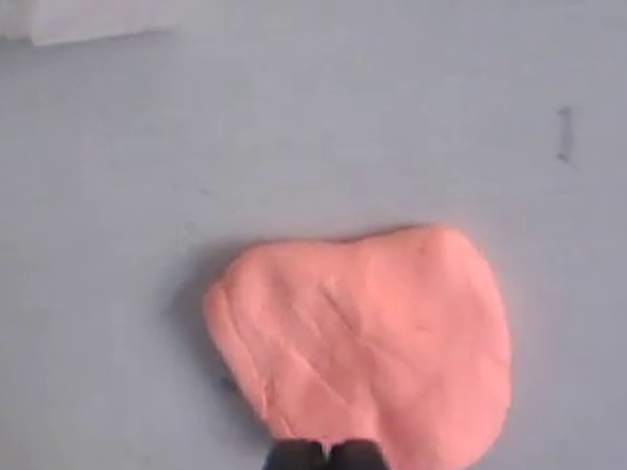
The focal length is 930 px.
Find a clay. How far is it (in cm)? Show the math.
Location: (364, 340)
Edges: (230, 373), (511, 343)
Apparent span = sqrt((511 - 230)^2 + (373 - 343)^2) = 283 px
True span: about 6.0 cm
Depth = focal length * true span / apparent span = 930 * 6.0 / 283 = 19.7 cm
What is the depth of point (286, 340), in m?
0.195
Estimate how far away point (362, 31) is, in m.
0.186
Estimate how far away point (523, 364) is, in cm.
19.4
